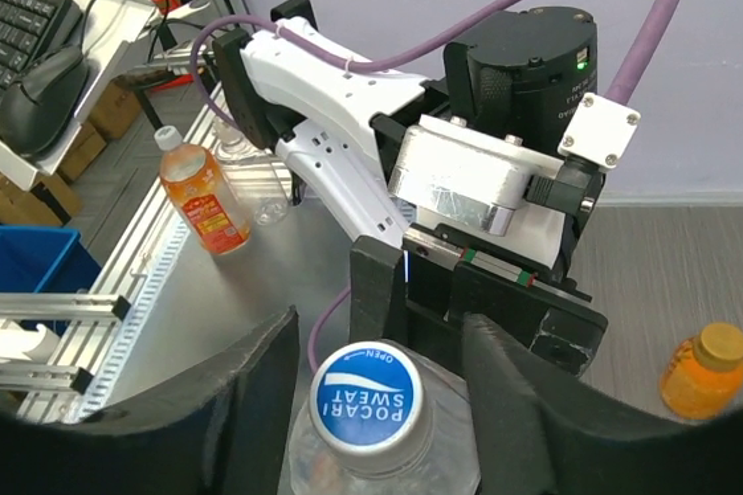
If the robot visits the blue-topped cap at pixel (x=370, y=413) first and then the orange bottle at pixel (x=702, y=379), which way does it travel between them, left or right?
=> right
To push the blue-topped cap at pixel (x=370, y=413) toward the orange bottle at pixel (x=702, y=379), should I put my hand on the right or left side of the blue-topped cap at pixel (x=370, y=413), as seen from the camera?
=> left
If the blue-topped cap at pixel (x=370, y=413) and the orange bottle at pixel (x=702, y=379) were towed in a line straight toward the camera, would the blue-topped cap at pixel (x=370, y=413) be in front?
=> yes
